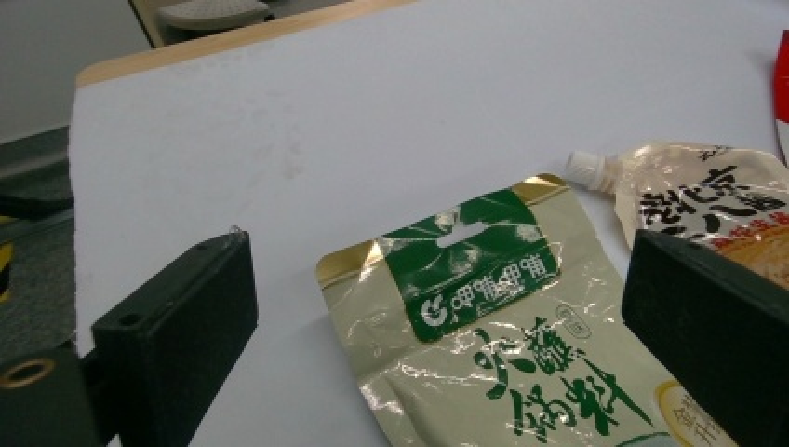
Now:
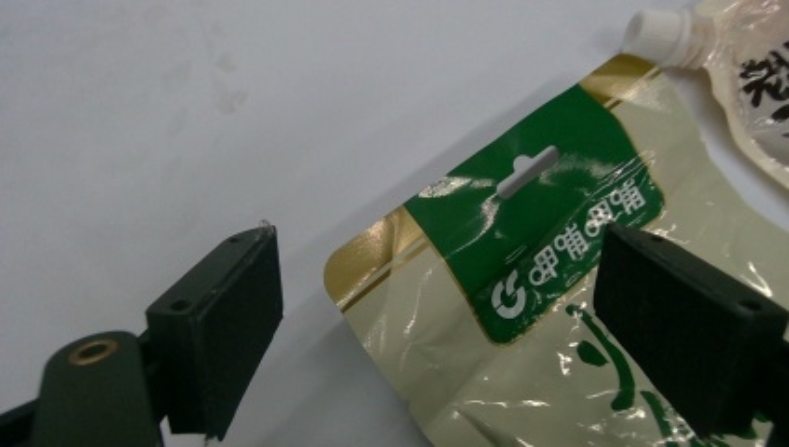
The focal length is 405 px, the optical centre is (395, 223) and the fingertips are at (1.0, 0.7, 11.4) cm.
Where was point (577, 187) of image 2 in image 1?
[497, 251]
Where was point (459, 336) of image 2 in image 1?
[393, 327]
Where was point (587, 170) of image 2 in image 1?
[505, 241]
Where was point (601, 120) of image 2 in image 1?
[522, 212]
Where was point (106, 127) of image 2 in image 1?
[211, 176]
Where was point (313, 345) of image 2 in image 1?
[303, 327]
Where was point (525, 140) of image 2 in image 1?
[464, 215]
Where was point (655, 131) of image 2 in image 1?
[561, 225]
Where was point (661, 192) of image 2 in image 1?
[559, 267]
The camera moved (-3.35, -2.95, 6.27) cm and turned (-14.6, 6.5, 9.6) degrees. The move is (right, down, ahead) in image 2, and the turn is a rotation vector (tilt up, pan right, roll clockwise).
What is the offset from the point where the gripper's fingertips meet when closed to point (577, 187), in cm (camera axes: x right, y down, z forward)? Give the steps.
Same point in image 1: (497, 251)
Lens distortion: small
Without the rotation = (497, 251) rotated by (14.6, -6.5, -9.6) degrees = (445, 134)
Disparity in x = 445 - 577 = -132 px
Pixels from centre = 445 - 395 = 50 px
Depth = (focal length · move right - pixels from centre · move ahead) / disparity = (405 · (-3.35) - 50 · 6.27) / (-132) = (-1356.75 - 313.5) / (-132) = -1670.25 / (-132) = 12.7 cm
Right of the camera = (x - centre x) · depth / focal length = (577 - 395) · 12.7 / 405 = 5.7 cm
Down from the camera = (y - centre y) · depth / focal length = (187 - 223) · 12.7 / 405 = -1.1 cm
From the fingertips = (right, down, depth) - fingertips = (5.7, -1.1, 12.7) - (1.0, 0.7, 11.4) = (4.7, -1.8, 1.3) cm
Between the fingers? no
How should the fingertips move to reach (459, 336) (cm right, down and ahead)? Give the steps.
Same point in image 1: (393, 327)
Lens distortion: small
Without the rotation = (393, 327) rotated by (14.6, -6.5, -9.6) degrees = (356, 225)
Disparity in y = 225 - 336 = -111 px
Pixels from centre = 225 - 223 = 2 px
Depth = (focal length · move down - pixels from centre · move ahead) / disparity = (405 · (-2.95) - 2 · 6.27) / (-111) = (-1194.75 - 12.54) / (-111) = -1207.29 / (-111) = 10.9 cm
Right of the camera = (x - centre x) · depth / focal length = (459 - 395) · 10.9 / 405 = 1.7 cm
Down from the camera = (y - centre y) · depth / focal length = (336 - 223) · 10.9 / 405 = 3.0 cm
From the fingertips = (right, down, depth) - fingertips = (1.7, 3.0, 10.9) - (1.0, 0.7, 11.4) = (0.7, 2.3, -0.5) cm
Between the fingers? no
